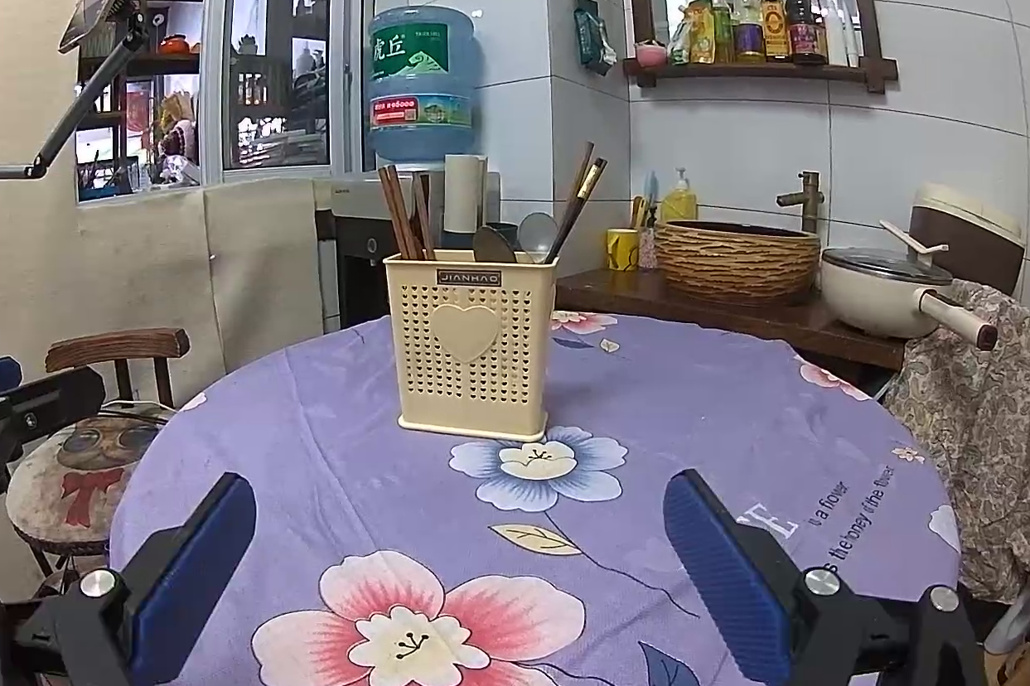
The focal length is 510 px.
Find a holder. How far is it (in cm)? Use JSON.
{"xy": [473, 345], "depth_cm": 42.1}
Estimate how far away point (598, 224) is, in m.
1.292
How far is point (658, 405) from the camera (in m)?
0.486
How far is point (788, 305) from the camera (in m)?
0.880
